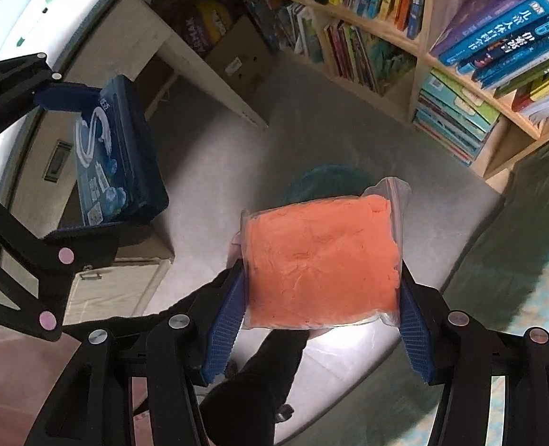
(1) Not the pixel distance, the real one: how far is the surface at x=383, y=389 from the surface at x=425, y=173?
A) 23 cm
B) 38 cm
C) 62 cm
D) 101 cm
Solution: C
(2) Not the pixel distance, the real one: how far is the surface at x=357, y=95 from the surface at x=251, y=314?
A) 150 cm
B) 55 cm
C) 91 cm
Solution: C
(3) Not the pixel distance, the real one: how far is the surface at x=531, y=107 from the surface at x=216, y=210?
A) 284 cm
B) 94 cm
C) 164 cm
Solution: B
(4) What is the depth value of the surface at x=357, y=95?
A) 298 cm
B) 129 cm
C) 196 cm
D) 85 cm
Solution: D
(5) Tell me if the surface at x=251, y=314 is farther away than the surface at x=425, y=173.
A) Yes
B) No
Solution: B
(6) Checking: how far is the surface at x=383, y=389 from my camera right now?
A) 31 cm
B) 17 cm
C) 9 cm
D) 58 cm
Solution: D
